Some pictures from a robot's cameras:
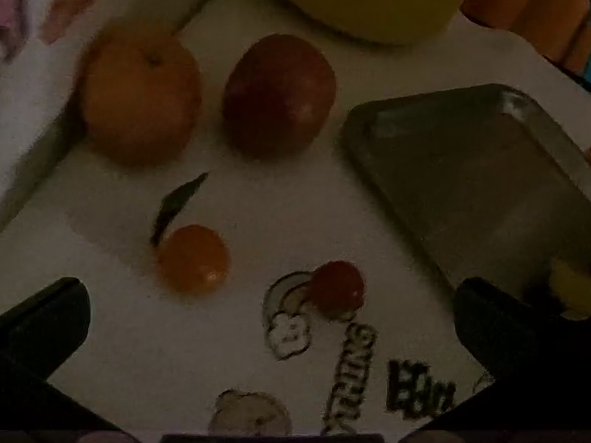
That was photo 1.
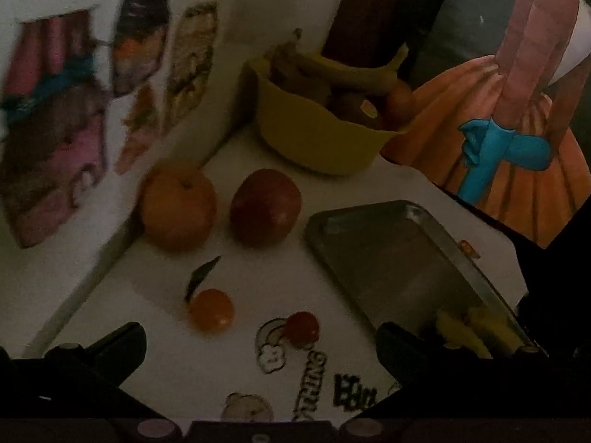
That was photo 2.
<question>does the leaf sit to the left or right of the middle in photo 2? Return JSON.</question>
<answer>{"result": "left"}</answer>
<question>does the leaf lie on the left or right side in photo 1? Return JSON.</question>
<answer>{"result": "left"}</answer>
